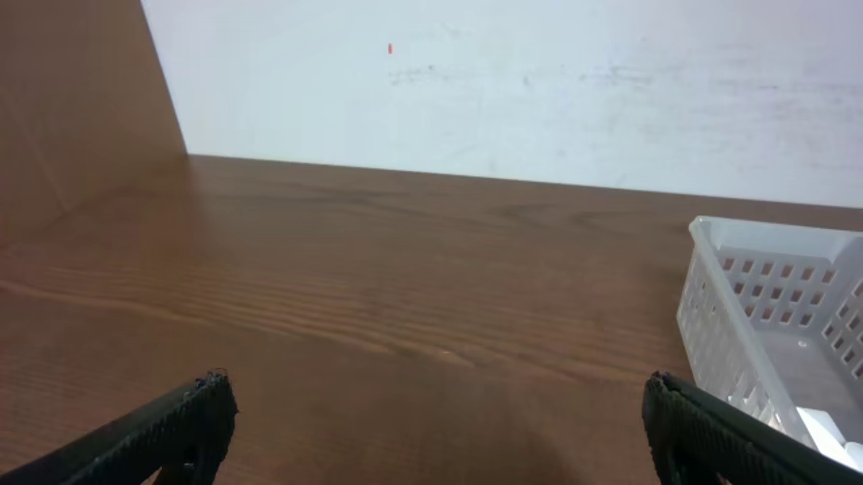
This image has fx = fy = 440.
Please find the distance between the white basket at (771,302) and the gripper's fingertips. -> I'd put it at 0.366 m.
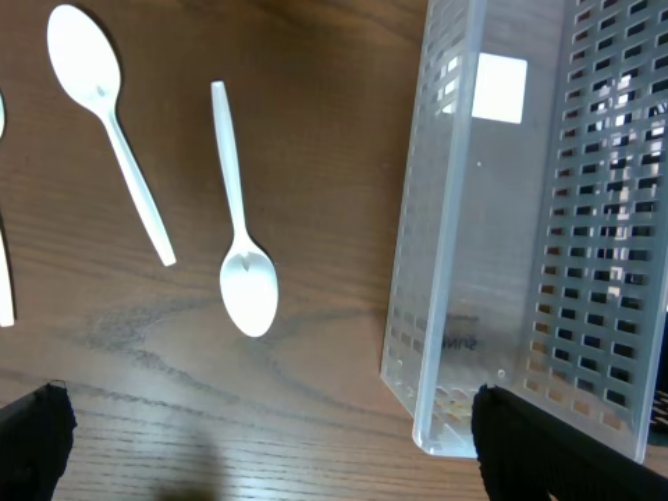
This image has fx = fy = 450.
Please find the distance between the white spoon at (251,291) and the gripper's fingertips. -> I'd put it at 0.206 m.
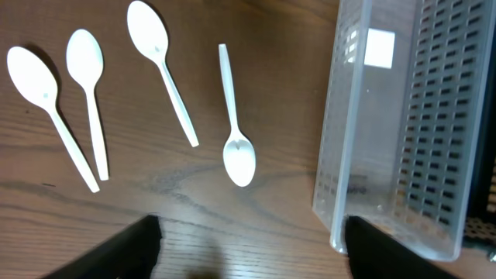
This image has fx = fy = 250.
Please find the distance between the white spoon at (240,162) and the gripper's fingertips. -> I'd put it at 0.206 m.
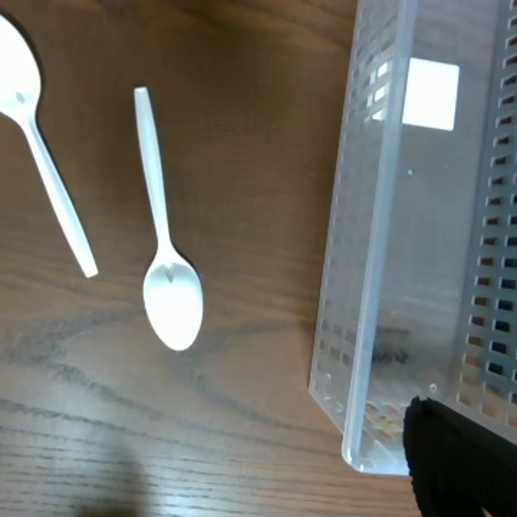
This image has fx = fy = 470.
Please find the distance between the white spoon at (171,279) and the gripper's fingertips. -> I'd put it at 0.207 m.
